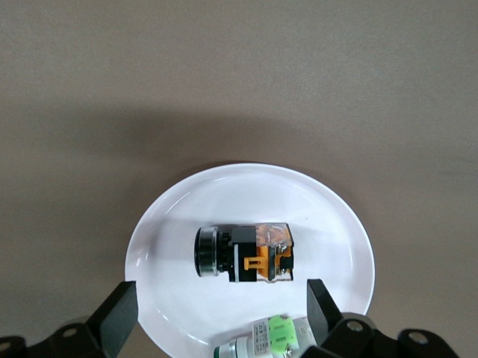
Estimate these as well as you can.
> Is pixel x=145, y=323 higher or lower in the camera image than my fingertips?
lower
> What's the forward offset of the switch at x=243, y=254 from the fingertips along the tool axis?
2.5 centimetres
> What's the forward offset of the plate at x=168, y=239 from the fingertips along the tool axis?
5.9 centimetres
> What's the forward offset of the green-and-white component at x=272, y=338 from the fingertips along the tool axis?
4.9 centimetres
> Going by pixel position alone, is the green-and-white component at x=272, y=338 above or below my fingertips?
below
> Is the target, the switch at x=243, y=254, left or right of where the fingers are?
right
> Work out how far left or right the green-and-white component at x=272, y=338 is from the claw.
right: 3.6 centimetres
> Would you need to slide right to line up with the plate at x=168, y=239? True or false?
false
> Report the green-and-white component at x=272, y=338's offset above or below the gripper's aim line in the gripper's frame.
down: 6.8 centimetres
